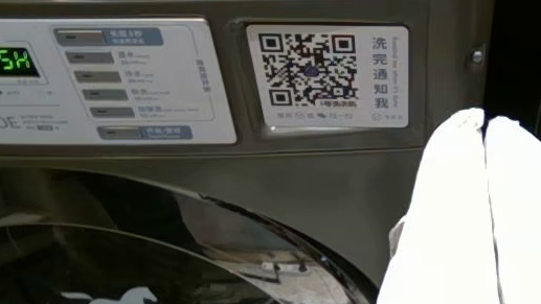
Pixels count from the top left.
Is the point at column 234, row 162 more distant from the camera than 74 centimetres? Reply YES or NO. NO
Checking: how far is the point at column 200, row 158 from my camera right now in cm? Estimated at 51.3 centimetres.
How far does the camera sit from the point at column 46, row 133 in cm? Around 51.2 centimetres.
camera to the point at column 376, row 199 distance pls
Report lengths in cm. Roughly 53.6 centimetres.
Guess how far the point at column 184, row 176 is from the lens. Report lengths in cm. Somewhere near 52.9 centimetres.
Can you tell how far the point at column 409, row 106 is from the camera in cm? 46.4 centimetres from the camera.
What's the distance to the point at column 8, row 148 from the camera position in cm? 53.0 centimetres, roughly.
